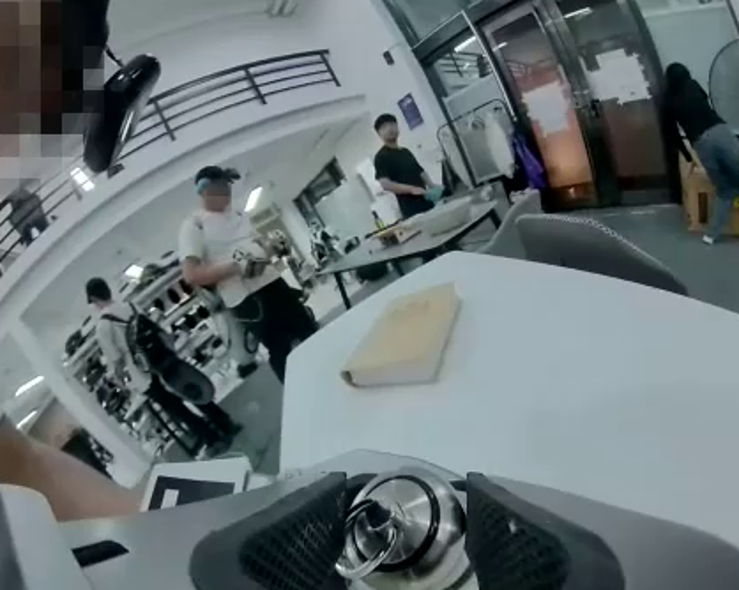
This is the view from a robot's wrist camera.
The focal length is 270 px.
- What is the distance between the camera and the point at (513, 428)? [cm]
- 22.7 centimetres
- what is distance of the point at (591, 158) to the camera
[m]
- 2.273 metres
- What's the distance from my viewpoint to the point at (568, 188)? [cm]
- 264.0 centimetres
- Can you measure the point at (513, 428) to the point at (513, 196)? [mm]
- 3440 millimetres
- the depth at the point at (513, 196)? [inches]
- 116.7 inches
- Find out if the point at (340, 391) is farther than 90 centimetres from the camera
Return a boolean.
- false
